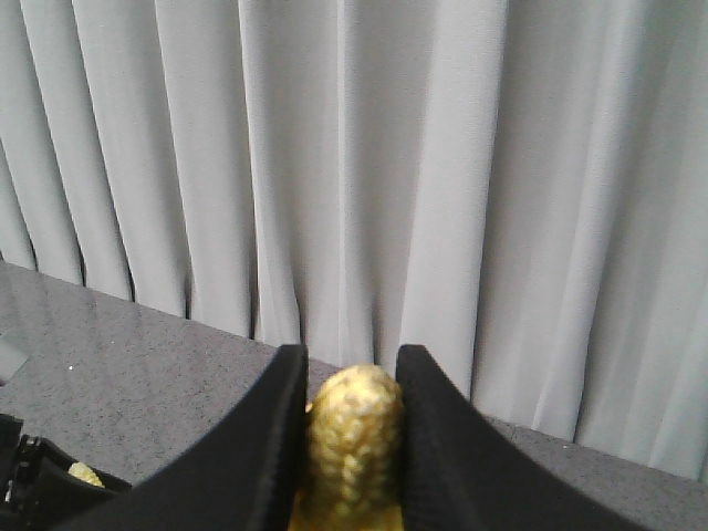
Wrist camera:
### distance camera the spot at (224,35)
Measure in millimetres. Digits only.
684

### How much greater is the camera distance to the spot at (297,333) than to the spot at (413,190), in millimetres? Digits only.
187

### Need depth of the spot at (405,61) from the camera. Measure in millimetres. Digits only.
577

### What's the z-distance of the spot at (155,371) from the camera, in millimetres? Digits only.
786

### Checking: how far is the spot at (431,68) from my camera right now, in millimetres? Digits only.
551

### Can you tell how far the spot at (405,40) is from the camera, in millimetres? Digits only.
569

